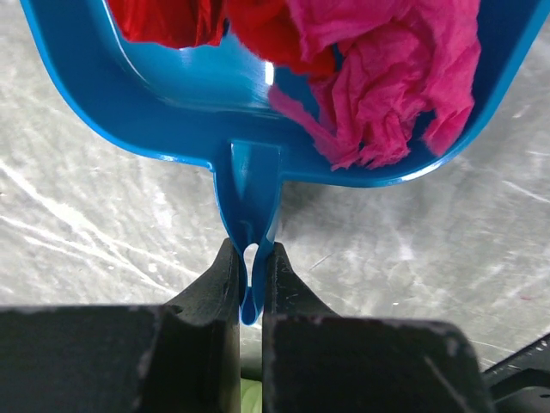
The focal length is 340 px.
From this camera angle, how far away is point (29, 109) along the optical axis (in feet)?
0.426

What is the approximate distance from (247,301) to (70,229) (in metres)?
0.117

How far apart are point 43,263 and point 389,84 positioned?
22.9cm

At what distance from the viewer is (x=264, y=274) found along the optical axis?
124 millimetres

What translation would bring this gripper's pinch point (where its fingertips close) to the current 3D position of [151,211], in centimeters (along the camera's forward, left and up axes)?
(1.0, 5.2, 1.6)

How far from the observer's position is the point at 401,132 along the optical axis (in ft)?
0.265

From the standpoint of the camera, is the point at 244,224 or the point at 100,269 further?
the point at 100,269

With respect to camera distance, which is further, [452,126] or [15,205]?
[15,205]

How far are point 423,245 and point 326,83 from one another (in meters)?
0.094

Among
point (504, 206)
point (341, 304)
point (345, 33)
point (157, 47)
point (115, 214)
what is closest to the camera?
point (345, 33)

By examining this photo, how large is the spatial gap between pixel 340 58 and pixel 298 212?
7.4 cm

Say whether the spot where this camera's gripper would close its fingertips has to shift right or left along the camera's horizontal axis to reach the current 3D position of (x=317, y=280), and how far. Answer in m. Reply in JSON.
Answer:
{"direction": "right", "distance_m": 0.029}

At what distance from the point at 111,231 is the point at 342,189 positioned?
0.122 metres

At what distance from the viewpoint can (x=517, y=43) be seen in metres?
0.071

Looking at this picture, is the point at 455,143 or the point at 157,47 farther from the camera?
the point at 157,47

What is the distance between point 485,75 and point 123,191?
14.2 centimetres

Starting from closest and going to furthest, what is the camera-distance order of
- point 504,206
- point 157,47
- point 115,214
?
1. point 157,47
2. point 504,206
3. point 115,214

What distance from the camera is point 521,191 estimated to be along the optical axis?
4.69 inches

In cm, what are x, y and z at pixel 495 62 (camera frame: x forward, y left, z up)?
(7.5, -5.0, 3.3)

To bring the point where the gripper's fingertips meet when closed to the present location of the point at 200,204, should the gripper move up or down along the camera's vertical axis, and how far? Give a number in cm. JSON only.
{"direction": "up", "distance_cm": 2.0}

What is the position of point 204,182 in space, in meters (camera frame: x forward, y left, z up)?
(0.142, 0.029, 0.011)

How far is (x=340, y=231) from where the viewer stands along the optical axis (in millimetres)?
149

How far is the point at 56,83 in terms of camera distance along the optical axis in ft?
0.296

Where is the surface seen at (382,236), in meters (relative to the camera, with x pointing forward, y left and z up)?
(0.146, -0.047, -0.012)

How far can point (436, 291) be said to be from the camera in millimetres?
167

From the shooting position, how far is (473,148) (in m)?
0.111

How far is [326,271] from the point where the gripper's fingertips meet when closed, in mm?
40
